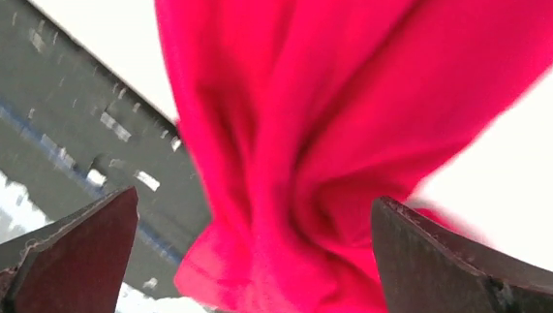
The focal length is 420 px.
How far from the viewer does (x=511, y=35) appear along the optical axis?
14.4 centimetres

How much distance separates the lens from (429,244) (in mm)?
100

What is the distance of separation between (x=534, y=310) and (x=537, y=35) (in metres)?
0.113

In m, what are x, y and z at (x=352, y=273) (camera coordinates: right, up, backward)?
(0.034, -0.054, -0.194)

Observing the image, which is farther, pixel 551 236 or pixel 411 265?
pixel 551 236

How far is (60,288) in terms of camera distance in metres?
0.091

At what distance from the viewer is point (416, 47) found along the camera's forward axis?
0.497ft

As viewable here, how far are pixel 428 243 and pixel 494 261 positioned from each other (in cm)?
1.5

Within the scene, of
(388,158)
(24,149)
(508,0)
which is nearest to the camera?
(508,0)

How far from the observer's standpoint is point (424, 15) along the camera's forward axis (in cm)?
14.7

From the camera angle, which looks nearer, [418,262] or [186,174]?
[418,262]

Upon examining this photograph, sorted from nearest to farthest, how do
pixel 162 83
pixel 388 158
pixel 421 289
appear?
pixel 421 289 < pixel 388 158 < pixel 162 83

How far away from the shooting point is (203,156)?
189 mm

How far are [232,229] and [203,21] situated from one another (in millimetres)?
96

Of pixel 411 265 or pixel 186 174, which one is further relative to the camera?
pixel 186 174

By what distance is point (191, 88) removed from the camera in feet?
0.580

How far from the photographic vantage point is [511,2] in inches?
5.49

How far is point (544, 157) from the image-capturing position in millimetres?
161

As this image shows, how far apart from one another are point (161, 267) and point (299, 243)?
9.6cm

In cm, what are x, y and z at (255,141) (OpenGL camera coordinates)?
(-0.9, 0.6, -17.8)

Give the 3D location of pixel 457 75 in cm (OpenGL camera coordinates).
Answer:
(6.5, 2.9, -15.3)

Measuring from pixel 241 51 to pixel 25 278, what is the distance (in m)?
0.119

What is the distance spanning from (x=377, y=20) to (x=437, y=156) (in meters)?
0.059
